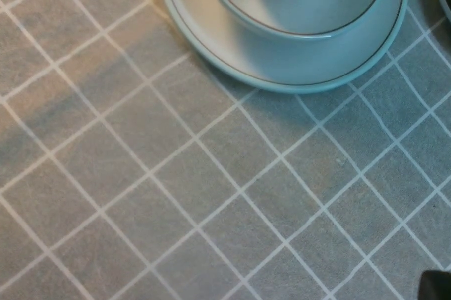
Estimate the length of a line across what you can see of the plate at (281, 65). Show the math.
Real size ≈ 13.9 cm
Edges: (194, 46), (388, 46)
Apparent size = 388 − 194 = 194 px
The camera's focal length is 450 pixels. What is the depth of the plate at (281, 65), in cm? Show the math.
Depth = focal length × real size ÷ apparent size = 450 × 13.9 ÷ 194 = 32.2 cm
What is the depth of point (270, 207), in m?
0.318
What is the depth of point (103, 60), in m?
0.306
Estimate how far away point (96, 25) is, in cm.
30.8
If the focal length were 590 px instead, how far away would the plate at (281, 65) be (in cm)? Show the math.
Depth = focal length × real size ÷ apparent size = 590 × 13.9 ÷ 194 = 42.3 cm
